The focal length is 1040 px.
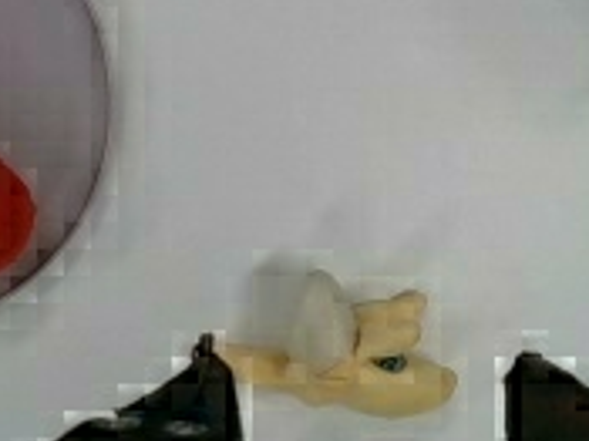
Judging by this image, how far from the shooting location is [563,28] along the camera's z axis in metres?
0.565

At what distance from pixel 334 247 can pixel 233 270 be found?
0.054 m

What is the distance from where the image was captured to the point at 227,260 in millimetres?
545

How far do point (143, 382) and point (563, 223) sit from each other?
233mm

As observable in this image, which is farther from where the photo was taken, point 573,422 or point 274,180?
point 274,180

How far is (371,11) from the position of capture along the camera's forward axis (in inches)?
21.82

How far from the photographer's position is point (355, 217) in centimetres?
55.2

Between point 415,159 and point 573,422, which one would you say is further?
point 415,159

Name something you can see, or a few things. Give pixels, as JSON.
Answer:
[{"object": "banana", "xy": [348, 351]}]

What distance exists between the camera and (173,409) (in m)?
0.137

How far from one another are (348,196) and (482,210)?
0.070 m

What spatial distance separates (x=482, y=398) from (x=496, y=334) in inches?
1.32

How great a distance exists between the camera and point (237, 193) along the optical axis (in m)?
0.546

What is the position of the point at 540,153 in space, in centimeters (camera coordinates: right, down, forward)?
(12.7, -3.5, 56.1)

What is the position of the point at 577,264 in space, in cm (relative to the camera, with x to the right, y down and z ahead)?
(14.5, 2.3, 56.1)

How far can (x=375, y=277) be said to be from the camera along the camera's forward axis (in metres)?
0.553

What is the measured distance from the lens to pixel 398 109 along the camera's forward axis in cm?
55.5
